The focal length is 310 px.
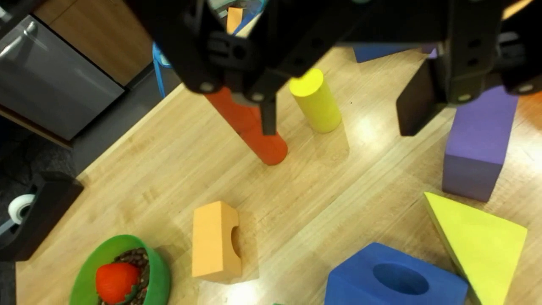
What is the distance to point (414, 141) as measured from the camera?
0.379 m

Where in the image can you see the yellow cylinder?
(320, 103)

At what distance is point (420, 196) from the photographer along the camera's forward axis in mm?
349

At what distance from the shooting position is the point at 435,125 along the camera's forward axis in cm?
37.9

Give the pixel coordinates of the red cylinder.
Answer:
(252, 128)

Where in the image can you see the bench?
[297, 191]

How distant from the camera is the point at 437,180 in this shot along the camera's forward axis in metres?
0.348
